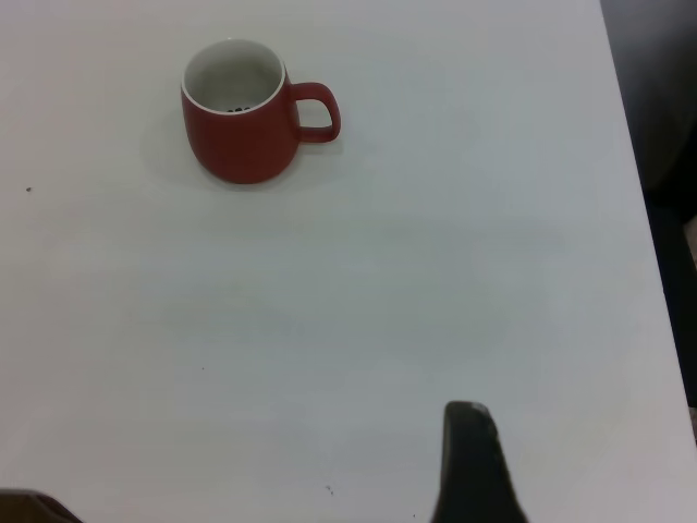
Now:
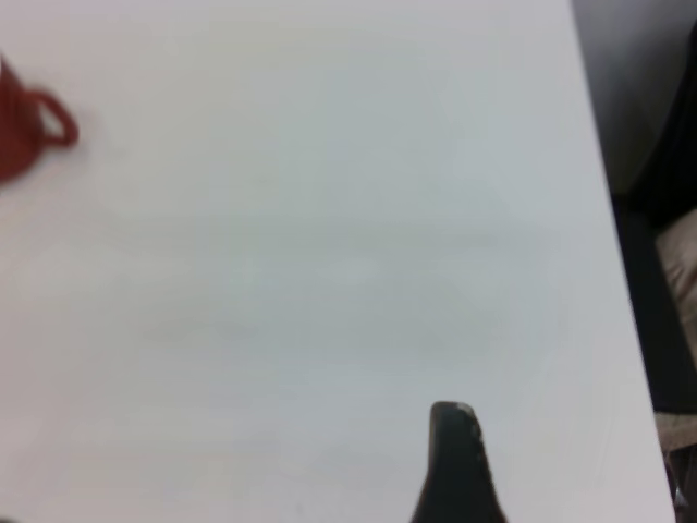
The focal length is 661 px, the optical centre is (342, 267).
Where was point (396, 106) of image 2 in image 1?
[428, 99]
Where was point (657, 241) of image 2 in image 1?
[685, 239]
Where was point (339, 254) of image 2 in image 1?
[370, 246]
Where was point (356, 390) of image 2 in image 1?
[388, 381]
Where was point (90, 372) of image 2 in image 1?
[125, 359]
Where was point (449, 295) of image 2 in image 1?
[481, 288]
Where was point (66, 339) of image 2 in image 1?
[101, 326]
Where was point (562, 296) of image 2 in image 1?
[596, 291]
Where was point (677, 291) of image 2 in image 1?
out of view
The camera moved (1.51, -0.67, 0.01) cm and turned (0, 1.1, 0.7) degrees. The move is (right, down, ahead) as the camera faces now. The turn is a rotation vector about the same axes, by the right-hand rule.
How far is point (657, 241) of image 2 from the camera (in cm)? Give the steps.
Match in image 1: (685, 239)
Lens distortion: small
With the camera's turn undone = (685, 239) rotated by (0, -1.1, -0.7) degrees = (669, 235)
Parallax in x = 669 − 657 = 12 px
Pixels from centre = 669 − 342 = 327 px
Depth = (focal length × move right − pixels from centre × move ahead) / parallax = (661 × 1.51 − 327 × 0.01) / 12 = (998.11 − 3.27) / 12 = 994.84 / 12 = 82.9 cm
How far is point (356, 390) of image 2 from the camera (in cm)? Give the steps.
Match in image 1: (388, 381)
Lens distortion: small
With the camera's turn undone = (388, 381) rotated by (0, -1.1, -0.7) degrees = (377, 380)
Parallax in x = 377 − 356 = 21 px
Pixels from centre = 377 − 342 = 35 px
Depth = (focal length × move right − pixels from centre × move ahead) / parallax = (661 × 1.51 − 35 × 0.01) / 21 = (998.11 − 0.35) / 21 = 997.76 / 21 = 47.5 cm
